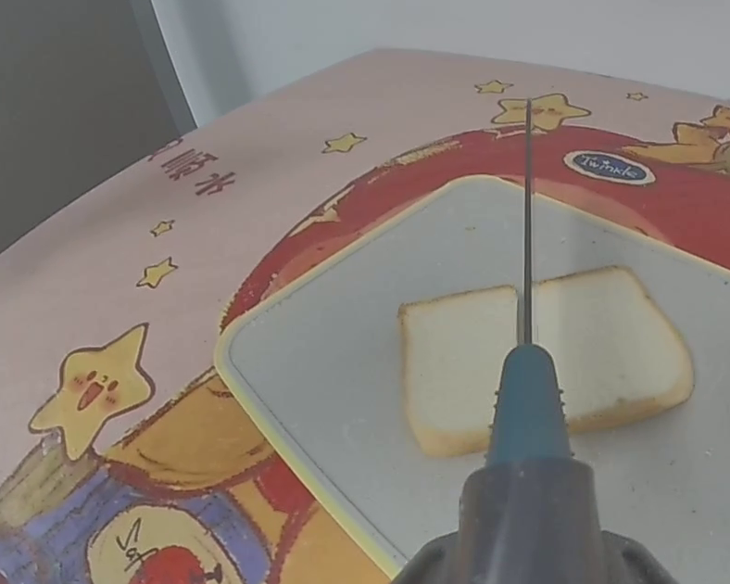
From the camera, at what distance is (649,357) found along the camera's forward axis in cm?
15.7

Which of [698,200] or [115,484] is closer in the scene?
[115,484]

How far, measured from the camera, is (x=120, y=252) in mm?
375

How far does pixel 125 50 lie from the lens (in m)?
0.764

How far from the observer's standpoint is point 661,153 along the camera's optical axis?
0.286 m

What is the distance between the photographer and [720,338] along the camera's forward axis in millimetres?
163

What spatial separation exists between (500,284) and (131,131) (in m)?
0.813

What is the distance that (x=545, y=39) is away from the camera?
44.7 centimetres

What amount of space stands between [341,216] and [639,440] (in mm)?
230

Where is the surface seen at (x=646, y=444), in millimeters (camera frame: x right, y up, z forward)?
(96, -56, 144)

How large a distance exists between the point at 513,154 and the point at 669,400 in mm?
231

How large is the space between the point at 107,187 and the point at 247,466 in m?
0.406

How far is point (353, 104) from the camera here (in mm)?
483

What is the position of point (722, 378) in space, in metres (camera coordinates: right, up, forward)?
(0.136, -0.035, 0.150)

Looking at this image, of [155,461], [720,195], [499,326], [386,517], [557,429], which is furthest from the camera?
[720,195]

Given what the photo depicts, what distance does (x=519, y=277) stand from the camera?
226 millimetres

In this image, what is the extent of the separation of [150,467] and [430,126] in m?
0.320

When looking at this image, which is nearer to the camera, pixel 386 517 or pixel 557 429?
pixel 557 429

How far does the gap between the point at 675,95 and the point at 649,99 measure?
0.029m

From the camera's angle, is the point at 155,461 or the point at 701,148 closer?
the point at 155,461

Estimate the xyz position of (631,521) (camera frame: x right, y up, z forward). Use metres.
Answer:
(0.080, -0.076, 0.128)

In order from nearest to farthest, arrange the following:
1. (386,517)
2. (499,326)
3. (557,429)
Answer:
(557,429) → (386,517) → (499,326)

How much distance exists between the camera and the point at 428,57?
21.99 inches
